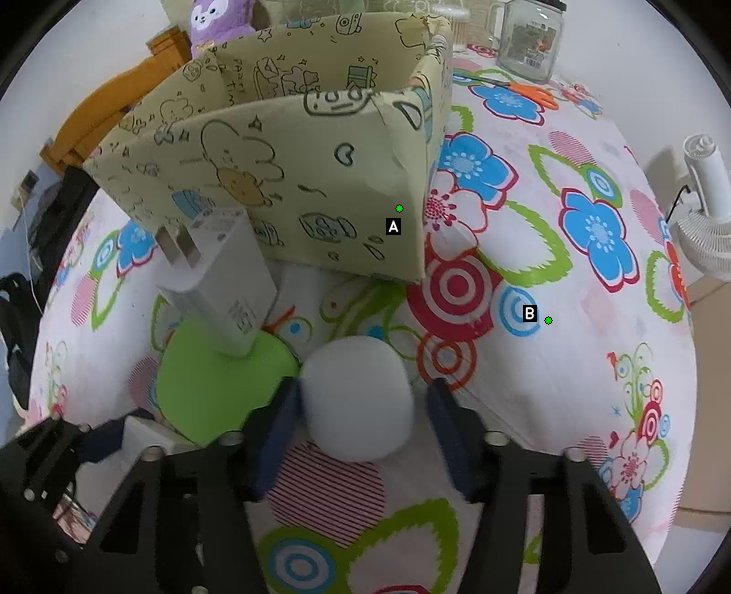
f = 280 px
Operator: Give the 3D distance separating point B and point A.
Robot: 0.107 m.
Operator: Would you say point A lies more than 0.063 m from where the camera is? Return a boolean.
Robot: True
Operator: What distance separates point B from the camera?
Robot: 0.128 m.
